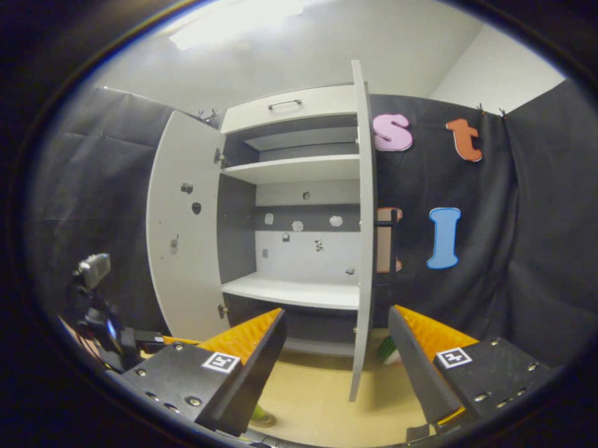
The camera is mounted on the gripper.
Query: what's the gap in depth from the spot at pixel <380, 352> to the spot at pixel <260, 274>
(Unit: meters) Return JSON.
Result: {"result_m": 0.282}
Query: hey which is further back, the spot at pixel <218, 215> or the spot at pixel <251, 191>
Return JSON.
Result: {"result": "spot at pixel <251, 191>"}
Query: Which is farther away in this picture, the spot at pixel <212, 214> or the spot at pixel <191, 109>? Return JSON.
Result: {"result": "spot at pixel <191, 109>"}
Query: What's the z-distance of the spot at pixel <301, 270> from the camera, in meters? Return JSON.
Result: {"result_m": 0.800}
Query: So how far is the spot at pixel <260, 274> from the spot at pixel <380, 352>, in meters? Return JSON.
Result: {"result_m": 0.620}
